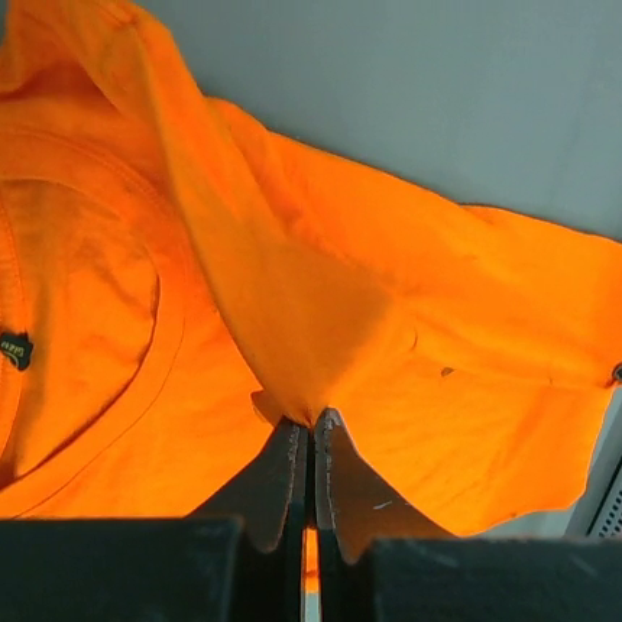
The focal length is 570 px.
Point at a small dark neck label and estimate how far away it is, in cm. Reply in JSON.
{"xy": [13, 346], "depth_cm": 25.0}
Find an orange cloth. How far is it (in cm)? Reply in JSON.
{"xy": [482, 350], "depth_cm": 42.9}
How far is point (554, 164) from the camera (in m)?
0.417
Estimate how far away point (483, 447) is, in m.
0.511
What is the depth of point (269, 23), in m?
0.266
